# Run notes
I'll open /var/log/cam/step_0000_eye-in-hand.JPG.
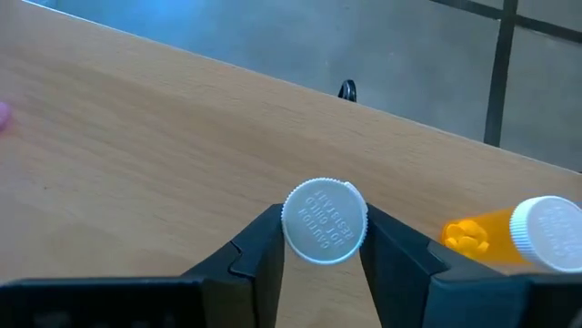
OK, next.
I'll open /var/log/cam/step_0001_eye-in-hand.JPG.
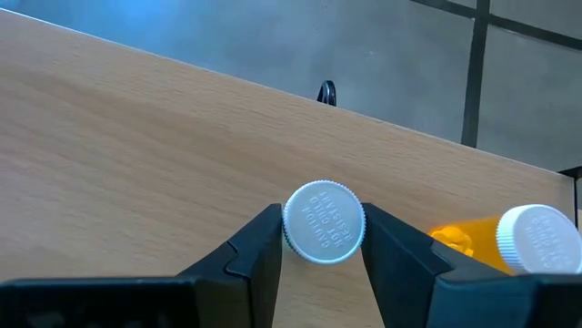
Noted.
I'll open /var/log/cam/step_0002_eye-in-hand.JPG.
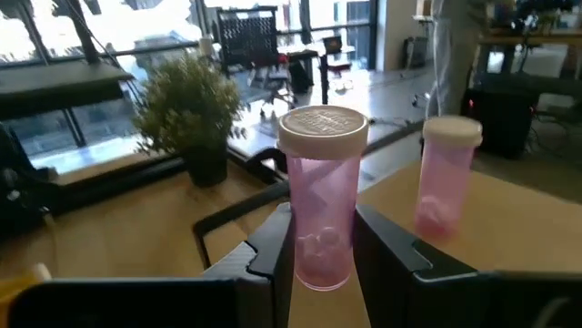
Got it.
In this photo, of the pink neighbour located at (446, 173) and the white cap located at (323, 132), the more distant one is the pink neighbour.
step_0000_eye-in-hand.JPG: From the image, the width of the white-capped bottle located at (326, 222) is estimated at 2.7 centimeters.
